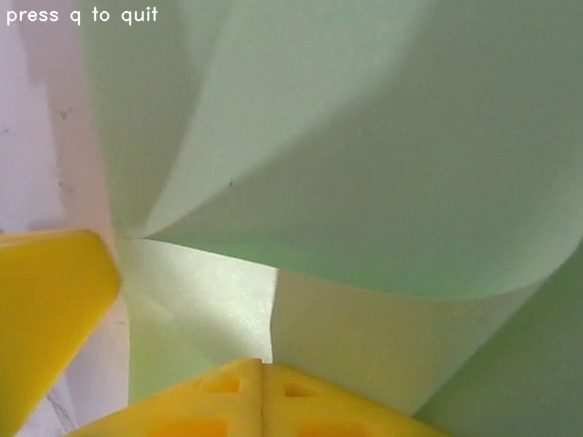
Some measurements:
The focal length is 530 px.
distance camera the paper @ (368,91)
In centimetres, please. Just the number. 6.9
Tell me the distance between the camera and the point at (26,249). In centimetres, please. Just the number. 9.3
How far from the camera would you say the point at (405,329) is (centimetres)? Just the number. 7.4
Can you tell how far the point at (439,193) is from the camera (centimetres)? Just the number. 6.6
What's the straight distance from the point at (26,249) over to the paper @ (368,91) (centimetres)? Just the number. 6.7
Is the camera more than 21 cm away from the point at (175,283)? no
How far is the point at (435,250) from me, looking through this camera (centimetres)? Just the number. 6.8
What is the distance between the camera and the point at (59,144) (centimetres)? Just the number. 12.9
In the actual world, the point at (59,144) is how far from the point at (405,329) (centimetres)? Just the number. 9.8
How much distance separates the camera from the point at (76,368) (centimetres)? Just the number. 15.1
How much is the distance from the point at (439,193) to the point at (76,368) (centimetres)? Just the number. 12.6
